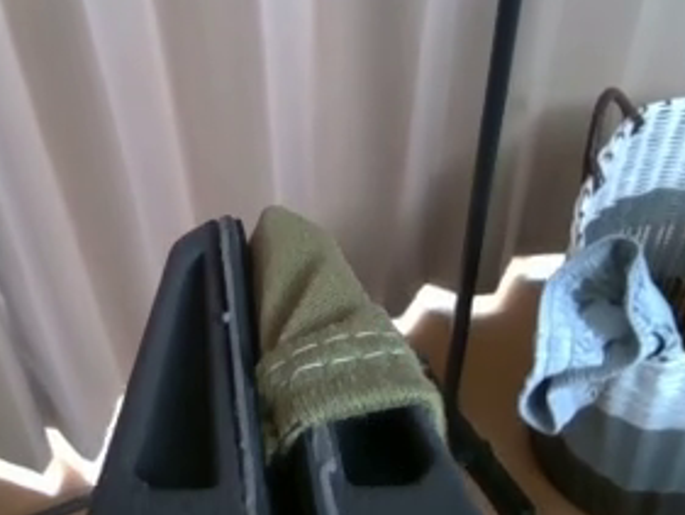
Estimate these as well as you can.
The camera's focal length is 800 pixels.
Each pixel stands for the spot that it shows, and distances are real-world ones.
(1) How far would I have to move to get from point x=91, y=325 to point x=118, y=257 in a straight line? Reply in plain English.
Solution: The distance is about 13.1 centimeters.
(2) In this picture, how far from the camera is point x=37, y=457? Reply in plain English.
Solution: Around 114.5 centimeters.
(3) What distance is point x=376, y=198 from the camera at? Reply in plain English.
Solution: It's roughly 121.6 centimeters from the lens.
(4) Work out how far point x=637, y=455 is from the camera's viewpoint. Reply in plain English.
Solution: It's 96.4 centimeters away.
